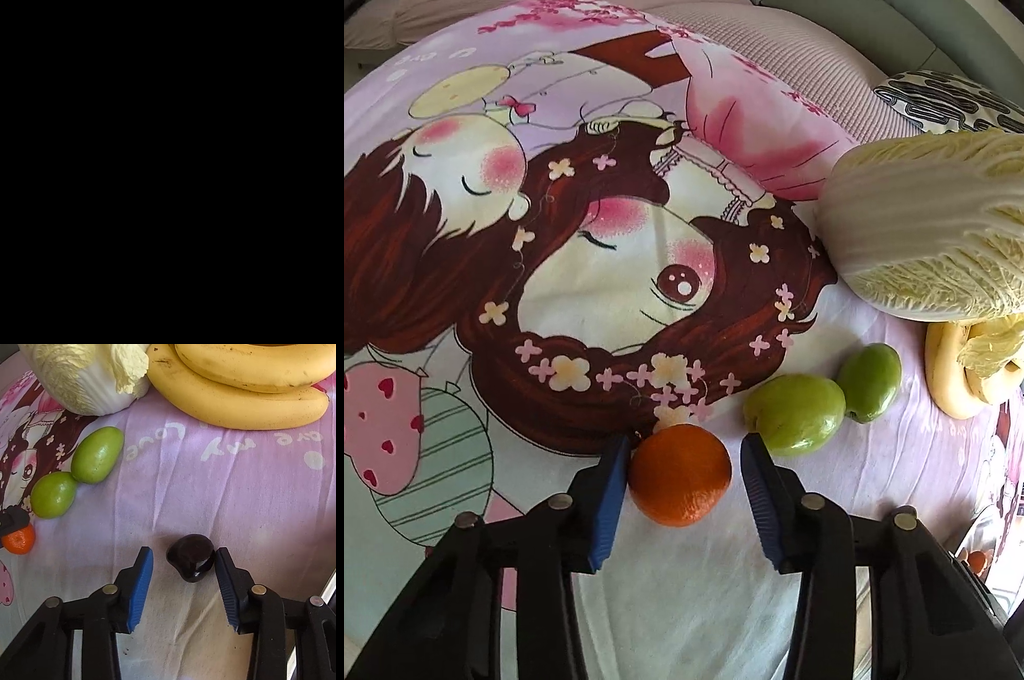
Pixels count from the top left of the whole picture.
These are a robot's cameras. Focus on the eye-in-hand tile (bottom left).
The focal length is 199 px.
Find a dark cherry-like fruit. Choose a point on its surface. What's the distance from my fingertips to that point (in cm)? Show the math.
Where the fingertips would meet: at (183, 554), depth ≈ 12.9 cm
Dark cherry-like fruit: at (191, 557), depth ≈ 11.5 cm
Ahead = object depth - fingertip depth = 11.5 - 12.9 = -1.4 cm
Right of the fingertips ≈ 0.5 cm
Down from the fingertips ≈ -0.2 cm
Total distance = √(ahead² + right² + down²) = √((-1.4)² + 0.5² + (-0.2)²) = 1.5 cm
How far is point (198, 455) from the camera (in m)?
0.15
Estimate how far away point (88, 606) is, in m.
0.07
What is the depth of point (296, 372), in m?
0.10
